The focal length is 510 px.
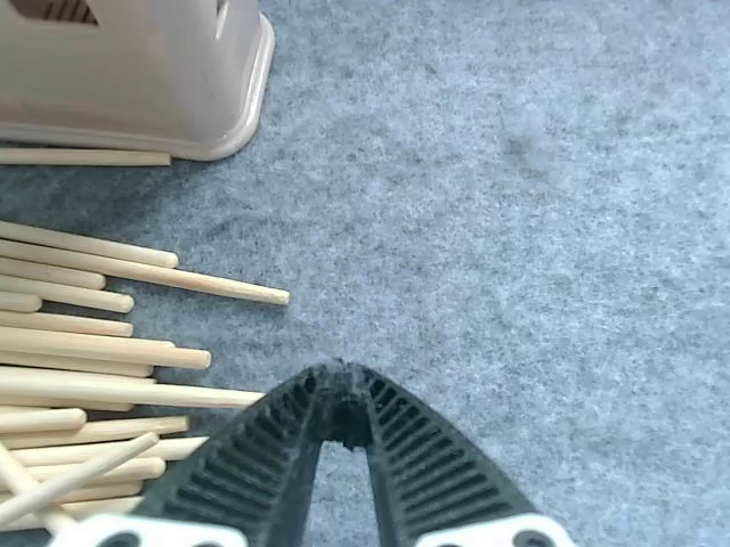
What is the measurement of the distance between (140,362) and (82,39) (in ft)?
0.30

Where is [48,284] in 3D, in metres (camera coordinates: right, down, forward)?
(-0.104, 0.003, 0.162)

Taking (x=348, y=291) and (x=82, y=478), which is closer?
(x=82, y=478)

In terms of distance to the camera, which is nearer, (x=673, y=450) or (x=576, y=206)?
(x=673, y=450)

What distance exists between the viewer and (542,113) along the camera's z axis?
20.1 cm

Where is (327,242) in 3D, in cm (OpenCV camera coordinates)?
(-1.7, -1.1, 17.7)

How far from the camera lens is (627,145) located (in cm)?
19.6

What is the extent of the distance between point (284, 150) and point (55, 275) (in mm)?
86

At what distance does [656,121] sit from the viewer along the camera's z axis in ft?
0.66

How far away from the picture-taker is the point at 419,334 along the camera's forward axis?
166mm

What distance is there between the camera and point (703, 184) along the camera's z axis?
19.1 centimetres

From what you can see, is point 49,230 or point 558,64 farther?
point 558,64

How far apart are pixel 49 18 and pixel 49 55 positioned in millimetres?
13

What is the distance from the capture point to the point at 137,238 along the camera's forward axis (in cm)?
17.5

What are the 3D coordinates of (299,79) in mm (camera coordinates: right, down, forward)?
(-31, -77, 202)

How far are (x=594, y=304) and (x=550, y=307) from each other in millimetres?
15

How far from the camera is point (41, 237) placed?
0.17 meters

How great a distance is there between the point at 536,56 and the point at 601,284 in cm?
10.0

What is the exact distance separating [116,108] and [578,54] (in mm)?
177

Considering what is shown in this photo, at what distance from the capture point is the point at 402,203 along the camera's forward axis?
0.18 m

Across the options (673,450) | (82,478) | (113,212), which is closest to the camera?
(82,478)

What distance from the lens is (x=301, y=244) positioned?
17.6cm

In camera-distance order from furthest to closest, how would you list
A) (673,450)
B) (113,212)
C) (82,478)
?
(113,212) → (673,450) → (82,478)
